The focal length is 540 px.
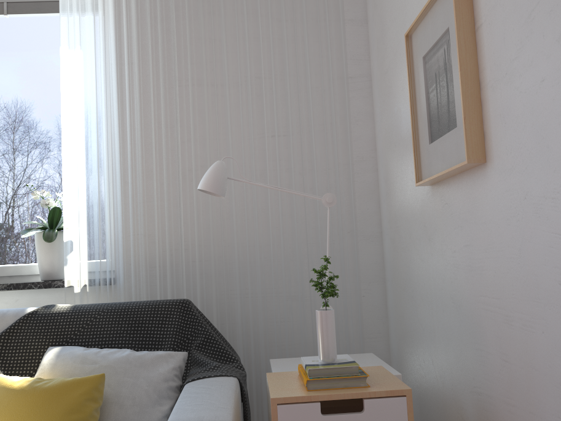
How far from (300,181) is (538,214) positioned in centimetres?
133

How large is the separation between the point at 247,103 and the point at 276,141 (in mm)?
209

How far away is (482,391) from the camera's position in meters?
1.49

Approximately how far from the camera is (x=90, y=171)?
2.36m

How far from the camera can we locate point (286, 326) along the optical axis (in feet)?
7.76

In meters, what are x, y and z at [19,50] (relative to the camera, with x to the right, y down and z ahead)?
(-1.31, -0.80, 2.73)

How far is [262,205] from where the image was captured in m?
2.39

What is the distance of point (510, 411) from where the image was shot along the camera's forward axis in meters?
1.33

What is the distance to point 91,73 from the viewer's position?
241 cm

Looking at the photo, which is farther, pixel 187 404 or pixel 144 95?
pixel 144 95

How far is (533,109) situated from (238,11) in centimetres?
165

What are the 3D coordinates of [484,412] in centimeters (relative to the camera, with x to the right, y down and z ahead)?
(55, 55, 148)

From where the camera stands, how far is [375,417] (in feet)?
4.36

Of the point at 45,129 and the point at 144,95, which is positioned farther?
the point at 45,129

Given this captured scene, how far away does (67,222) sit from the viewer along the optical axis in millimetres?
2354

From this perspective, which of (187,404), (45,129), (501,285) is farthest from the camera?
(45,129)

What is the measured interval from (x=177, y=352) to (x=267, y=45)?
1.39 m

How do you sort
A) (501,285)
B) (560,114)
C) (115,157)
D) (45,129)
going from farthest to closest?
(45,129)
(115,157)
(501,285)
(560,114)

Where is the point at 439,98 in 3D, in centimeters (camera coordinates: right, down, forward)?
(46, -32, 159)

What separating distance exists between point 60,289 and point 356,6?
1.88 m

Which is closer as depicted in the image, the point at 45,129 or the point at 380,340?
the point at 380,340

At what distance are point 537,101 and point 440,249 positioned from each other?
2.29ft

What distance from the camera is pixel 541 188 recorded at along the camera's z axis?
45.1 inches
